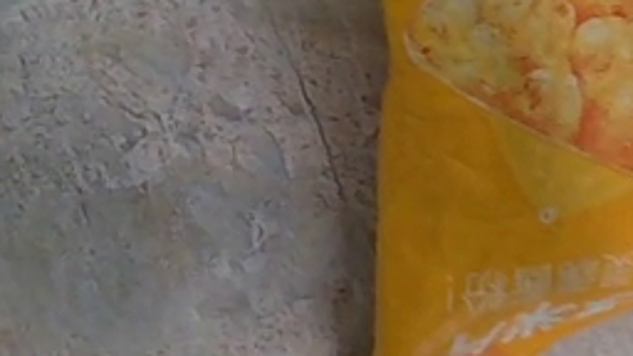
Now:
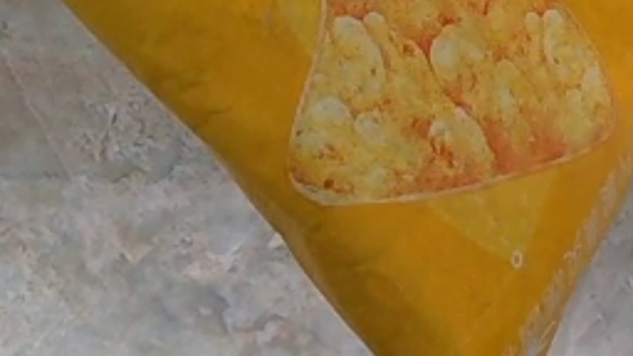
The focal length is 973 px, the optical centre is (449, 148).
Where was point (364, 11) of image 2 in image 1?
moved
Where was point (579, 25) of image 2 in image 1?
moved
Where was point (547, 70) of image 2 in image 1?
moved
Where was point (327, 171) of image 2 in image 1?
moved
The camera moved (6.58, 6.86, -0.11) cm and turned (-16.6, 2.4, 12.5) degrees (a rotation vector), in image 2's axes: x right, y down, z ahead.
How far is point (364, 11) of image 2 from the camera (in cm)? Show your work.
In image 1: it moved, so can't triangulate
Depth by eye ≈ 10.3 cm
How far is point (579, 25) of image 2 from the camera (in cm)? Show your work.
In image 1: it moved, so can't triangulate
Depth by eye ≈ 12.6 cm
